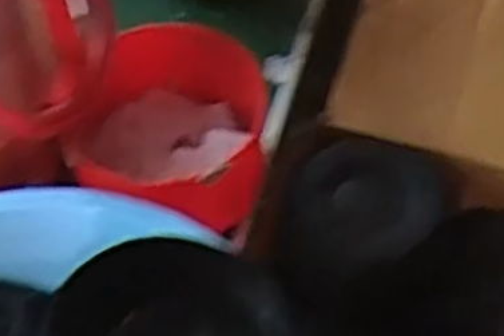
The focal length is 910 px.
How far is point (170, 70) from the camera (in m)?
0.741
